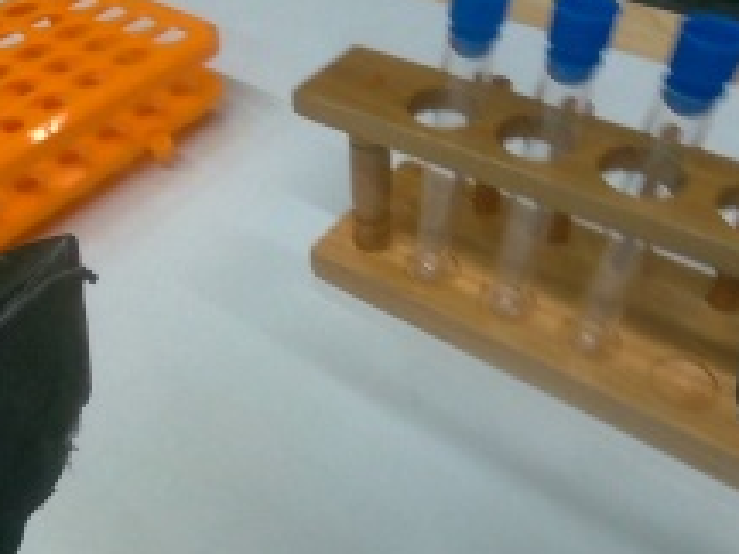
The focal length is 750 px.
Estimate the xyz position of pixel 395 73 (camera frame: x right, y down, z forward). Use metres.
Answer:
(0.008, -0.065, 0.235)

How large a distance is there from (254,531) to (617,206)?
0.452ft

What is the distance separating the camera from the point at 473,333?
256 mm

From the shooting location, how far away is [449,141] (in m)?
0.209

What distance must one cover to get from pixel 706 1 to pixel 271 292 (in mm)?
1771

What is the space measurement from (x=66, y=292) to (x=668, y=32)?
45.3 centimetres

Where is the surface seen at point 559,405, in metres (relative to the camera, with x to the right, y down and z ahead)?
(0.061, 0.041, 0.248)

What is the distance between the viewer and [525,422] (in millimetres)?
244

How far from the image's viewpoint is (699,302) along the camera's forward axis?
25.6cm

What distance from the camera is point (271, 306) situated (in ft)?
0.929

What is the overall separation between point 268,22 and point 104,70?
0.149 meters

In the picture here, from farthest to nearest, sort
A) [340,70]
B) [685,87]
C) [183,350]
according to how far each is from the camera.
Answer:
[183,350]
[340,70]
[685,87]

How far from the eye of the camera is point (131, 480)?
0.770ft

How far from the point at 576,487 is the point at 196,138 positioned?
237mm

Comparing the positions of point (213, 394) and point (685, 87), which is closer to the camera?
point (685, 87)

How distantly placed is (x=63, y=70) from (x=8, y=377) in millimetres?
301

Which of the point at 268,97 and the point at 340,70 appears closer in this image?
the point at 340,70

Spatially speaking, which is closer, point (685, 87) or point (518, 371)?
point (685, 87)

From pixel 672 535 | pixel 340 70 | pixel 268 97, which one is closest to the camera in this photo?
pixel 672 535

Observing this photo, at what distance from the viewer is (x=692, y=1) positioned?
1.722 metres

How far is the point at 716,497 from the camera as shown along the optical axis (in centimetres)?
22.4

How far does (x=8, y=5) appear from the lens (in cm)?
36.8

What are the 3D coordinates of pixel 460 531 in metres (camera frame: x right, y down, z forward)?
(0.026, 0.073, 0.220)
